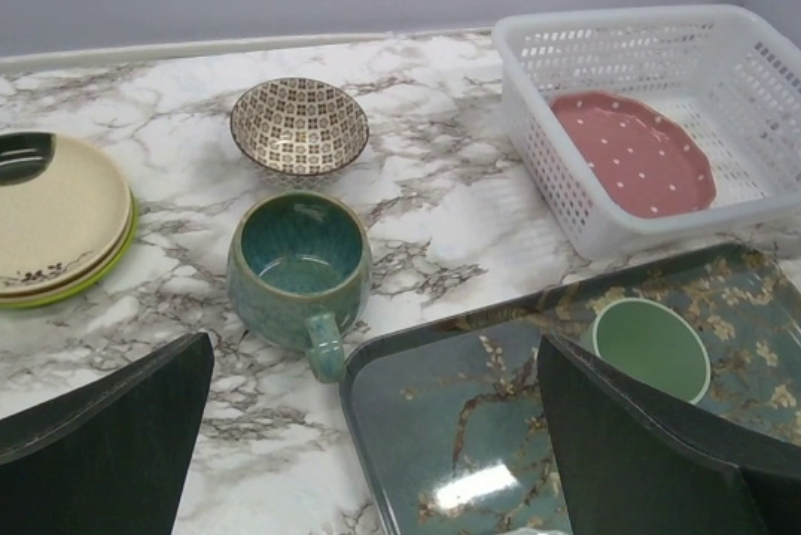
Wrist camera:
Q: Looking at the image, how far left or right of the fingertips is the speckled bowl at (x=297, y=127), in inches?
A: 3.5 inches left
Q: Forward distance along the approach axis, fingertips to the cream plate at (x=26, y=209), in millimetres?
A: about 248 millimetres
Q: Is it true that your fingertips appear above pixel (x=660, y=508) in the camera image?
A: yep
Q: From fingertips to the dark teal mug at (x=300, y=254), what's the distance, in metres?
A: about 0.333 metres
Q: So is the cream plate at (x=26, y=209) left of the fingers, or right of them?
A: left
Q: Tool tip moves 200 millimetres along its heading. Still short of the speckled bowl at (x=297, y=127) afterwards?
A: yep
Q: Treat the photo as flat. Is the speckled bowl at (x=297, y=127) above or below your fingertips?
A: above
